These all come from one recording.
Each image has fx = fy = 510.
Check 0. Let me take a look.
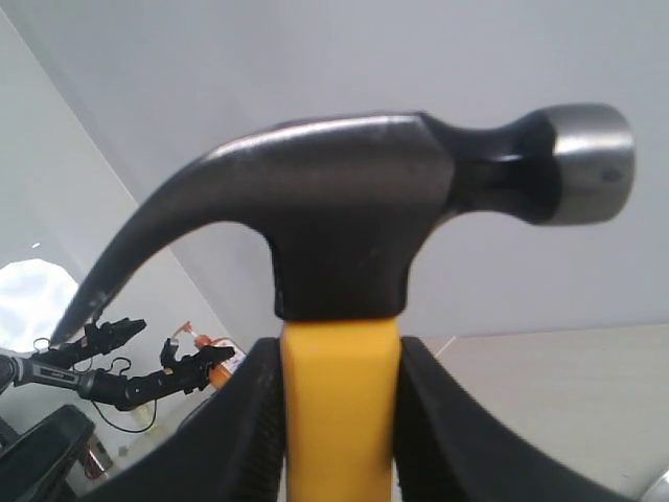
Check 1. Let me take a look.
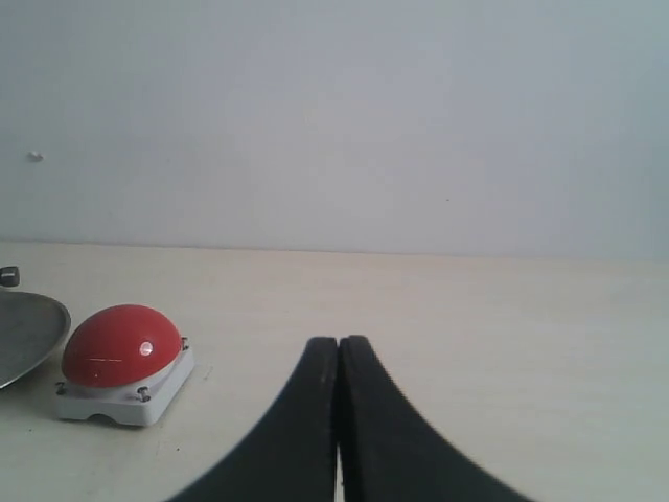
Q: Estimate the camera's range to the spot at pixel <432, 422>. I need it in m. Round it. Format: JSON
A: {"value_m": 0.40}
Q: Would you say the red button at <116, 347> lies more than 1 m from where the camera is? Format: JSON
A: {"value": false}
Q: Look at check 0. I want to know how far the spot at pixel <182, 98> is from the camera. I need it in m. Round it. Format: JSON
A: {"value_m": 1.05}
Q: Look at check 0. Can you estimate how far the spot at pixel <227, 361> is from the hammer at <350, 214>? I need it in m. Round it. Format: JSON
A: {"value_m": 1.07}
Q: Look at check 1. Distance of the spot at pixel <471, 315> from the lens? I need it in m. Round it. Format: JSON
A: {"value_m": 0.55}
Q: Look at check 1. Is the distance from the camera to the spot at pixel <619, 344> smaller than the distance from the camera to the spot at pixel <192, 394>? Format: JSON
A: {"value": false}
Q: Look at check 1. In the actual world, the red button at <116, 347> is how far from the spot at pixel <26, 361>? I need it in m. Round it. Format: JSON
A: {"value_m": 0.13}
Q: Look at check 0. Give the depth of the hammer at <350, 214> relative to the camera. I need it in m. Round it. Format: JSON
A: {"value_m": 0.09}
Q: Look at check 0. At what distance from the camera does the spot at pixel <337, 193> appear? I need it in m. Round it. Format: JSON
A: {"value_m": 0.08}
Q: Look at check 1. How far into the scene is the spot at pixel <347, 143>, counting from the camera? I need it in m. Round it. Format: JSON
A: {"value_m": 0.63}
